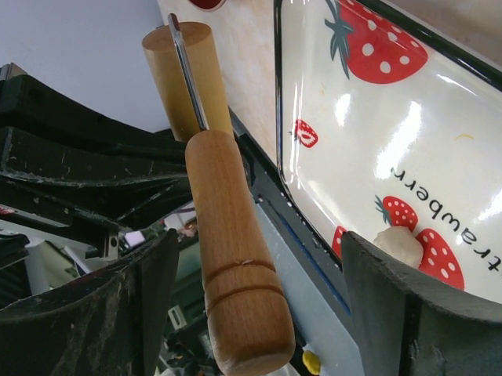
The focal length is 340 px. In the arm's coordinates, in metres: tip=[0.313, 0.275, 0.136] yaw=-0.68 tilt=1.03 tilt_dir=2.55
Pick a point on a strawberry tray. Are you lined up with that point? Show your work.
Strawberry tray: at (426, 146)
Spot straight below the gripper: (447, 138)
Offset right in the picture ≈ -0.008 m
Offset up in the picture ≈ -0.016 m
Picture right, in the arm's axes = (cos(yaw), sin(yaw)) = (cos(-0.68), sin(-0.68)) = (0.778, -0.629)
Picture up, in the arm's axes = (-sin(yaw), cos(yaw)) = (0.629, 0.778)
Move = offset right × picture right + offset up × picture up = -0.008 × (0.778, -0.629) + (-0.016) × (0.629, 0.778) = (-0.016, -0.007) m
New position = tip + move = (0.313, 0.275) + (-0.016, -0.007) = (0.297, 0.268) m
Distance to move = √((-0.016)² + (-0.007)²) = 0.017 m
Lined up (within 0.02 m)? 0.017 < 0.02, so yes
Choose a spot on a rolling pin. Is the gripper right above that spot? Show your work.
Rolling pin: at (250, 327)
Spot straight below the gripper: (447, 138)
Offset right in the picture ≈ 0.036 m, after correcting for the viewing angle (in raw pixels, the point is left of the landing spot)
Offset up in the picture ≈ 0.022 m, after correcting for the viewing angle (in raw pixels, the point is below the landing spot)
Picture right, in the arm's axes = (cos(yaw), sin(yaw)) = (cos(-0.68), sin(-0.68)) = (0.778, -0.629)
Picture up, in the arm's axes = (-sin(yaw), cos(yaw)) = (0.629, 0.778)
Move = offset right × picture right + offset up × picture up = 0.036 × (0.778, -0.629) + 0.022 × (0.629, 0.778) = (0.042, -0.006) m
New position = tip + move = (0.313, 0.275) + (0.042, -0.006) = (0.355, 0.269) m
Distance to move = √(0.042² + (-0.006)²) = 0.042 m
Lined up (within 0.02 m)? 0.042 ≥ 0.02, so no
